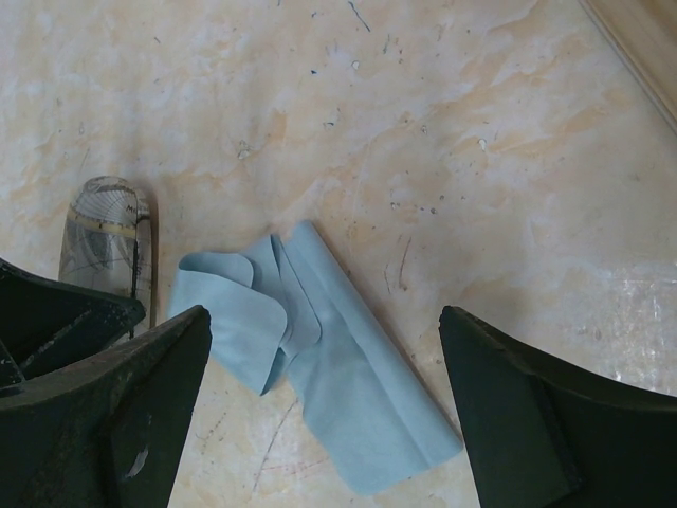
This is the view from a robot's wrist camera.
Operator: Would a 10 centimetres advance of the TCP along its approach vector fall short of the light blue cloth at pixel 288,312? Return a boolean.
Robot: False
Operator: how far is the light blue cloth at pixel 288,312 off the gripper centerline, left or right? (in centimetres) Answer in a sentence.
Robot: The off-center distance of the light blue cloth at pixel 288,312 from the gripper centerline is 2.3 centimetres to the left.
